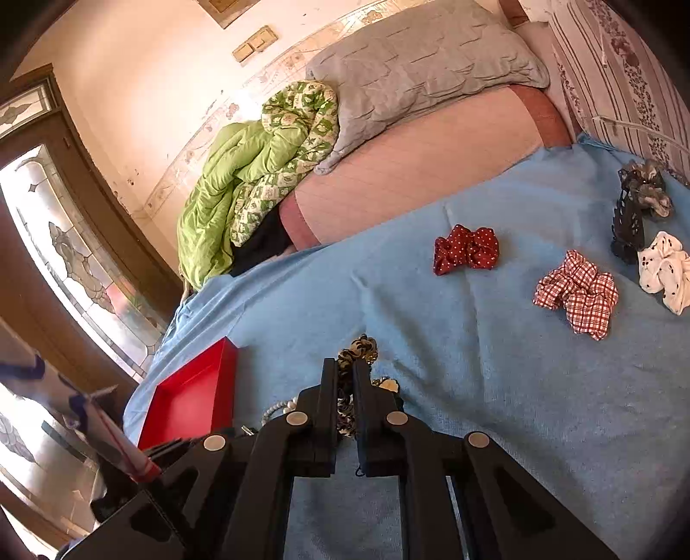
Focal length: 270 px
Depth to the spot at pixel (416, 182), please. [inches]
21.0 inches from the camera.
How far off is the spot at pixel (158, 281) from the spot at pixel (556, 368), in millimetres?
About 1502 millimetres apart.
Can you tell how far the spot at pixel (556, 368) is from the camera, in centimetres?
Around 15.3 centimetres.
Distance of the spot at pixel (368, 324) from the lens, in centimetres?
Approximately 33.7 centimetres.
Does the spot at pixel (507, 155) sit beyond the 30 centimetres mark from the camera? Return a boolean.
True
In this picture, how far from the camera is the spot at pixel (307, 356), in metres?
Roughly 0.353 metres.
